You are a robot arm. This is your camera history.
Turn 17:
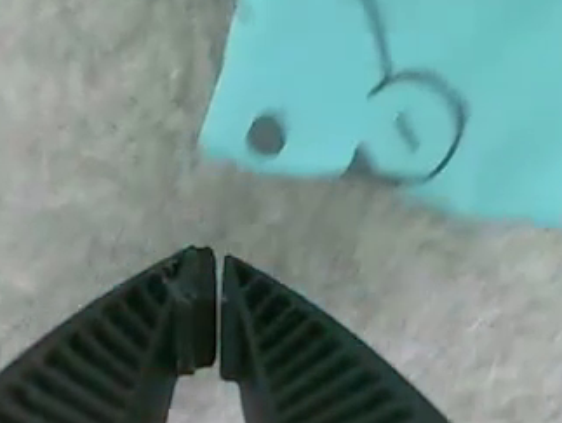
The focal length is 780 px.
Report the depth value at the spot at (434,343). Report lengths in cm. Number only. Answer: 26.5
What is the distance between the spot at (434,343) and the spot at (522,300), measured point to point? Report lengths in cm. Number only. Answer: 3.2
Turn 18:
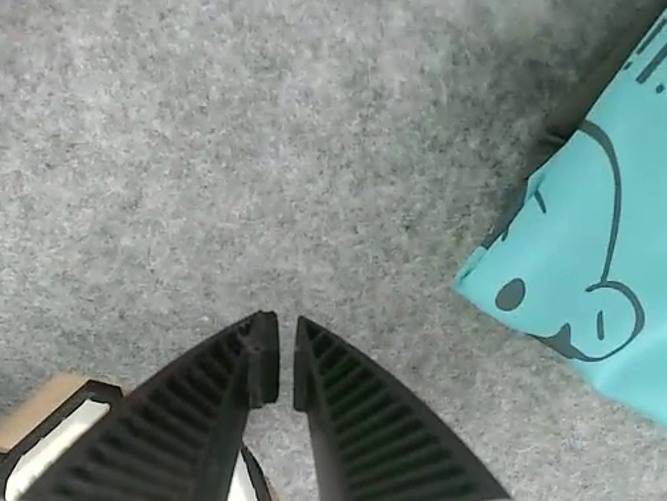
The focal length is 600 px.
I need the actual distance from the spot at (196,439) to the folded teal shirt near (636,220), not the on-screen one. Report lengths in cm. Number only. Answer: 15.7
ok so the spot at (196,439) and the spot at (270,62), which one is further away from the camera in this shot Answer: spot at (270,62)
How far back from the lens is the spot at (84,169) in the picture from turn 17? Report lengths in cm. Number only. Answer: 23.5
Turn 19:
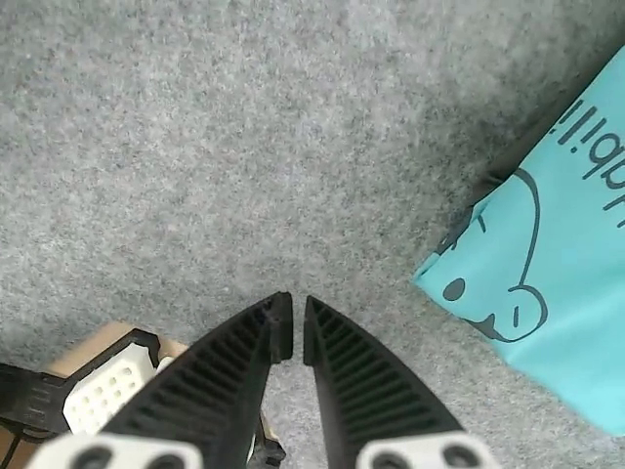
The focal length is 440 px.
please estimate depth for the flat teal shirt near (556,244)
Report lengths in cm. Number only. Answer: 19.4
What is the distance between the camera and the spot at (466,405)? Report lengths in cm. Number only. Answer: 27.2
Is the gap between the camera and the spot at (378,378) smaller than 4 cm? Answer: No
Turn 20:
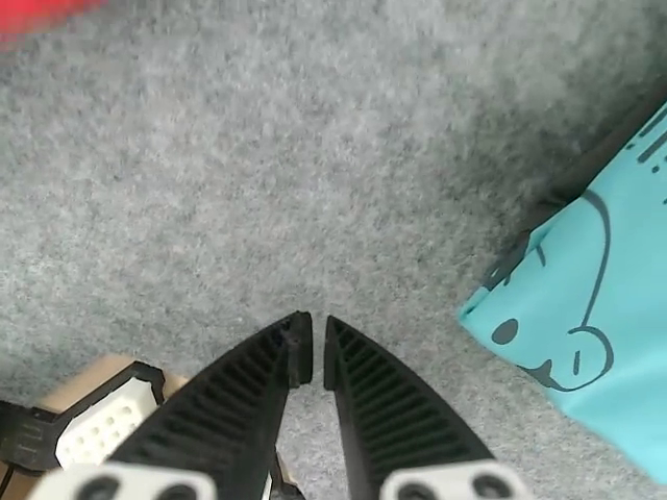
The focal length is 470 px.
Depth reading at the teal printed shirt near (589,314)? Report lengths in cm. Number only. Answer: 17.7
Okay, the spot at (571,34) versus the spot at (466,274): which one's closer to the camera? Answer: spot at (571,34)
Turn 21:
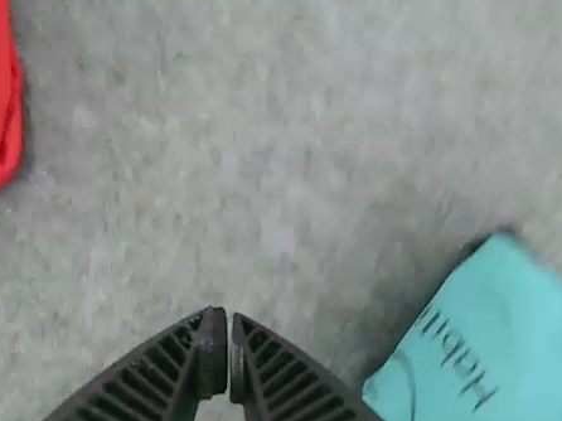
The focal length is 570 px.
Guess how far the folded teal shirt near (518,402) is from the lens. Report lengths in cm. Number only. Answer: 31.5
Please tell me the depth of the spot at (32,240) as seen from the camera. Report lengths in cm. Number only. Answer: 28.5
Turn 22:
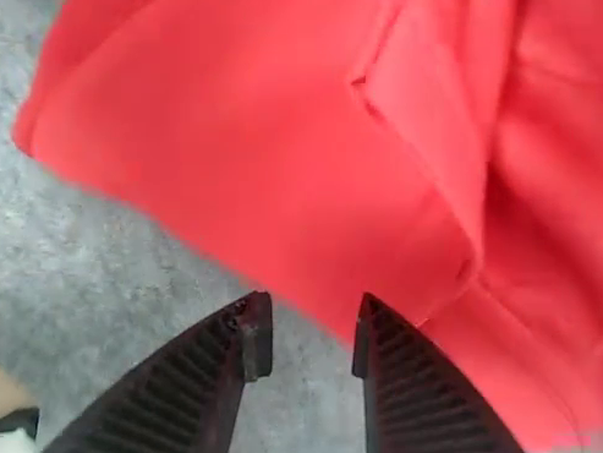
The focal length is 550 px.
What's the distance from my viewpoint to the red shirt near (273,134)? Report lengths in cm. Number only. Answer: 14.7
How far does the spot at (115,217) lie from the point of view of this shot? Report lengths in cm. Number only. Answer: 15.8
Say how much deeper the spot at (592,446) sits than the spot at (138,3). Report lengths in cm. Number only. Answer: 5.1
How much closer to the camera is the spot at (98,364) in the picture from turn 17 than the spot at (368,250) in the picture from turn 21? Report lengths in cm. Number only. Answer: 23.0
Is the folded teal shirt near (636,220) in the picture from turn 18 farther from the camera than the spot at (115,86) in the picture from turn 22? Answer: Yes
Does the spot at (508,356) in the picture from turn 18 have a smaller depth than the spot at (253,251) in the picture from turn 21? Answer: Yes
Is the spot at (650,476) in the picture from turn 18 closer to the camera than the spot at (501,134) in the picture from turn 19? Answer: No
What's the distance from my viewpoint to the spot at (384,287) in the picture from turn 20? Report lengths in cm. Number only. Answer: 21.4
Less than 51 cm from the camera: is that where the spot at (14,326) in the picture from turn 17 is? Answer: Yes
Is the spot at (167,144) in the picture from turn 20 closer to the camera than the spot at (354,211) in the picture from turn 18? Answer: Yes
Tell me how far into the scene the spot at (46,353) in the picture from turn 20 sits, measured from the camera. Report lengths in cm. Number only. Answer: 23.1
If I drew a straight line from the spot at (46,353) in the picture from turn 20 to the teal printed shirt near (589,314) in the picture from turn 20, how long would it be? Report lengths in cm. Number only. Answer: 24.5
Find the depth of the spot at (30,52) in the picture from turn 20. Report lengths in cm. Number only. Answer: 17.4
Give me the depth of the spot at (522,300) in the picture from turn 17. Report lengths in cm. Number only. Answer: 26.0
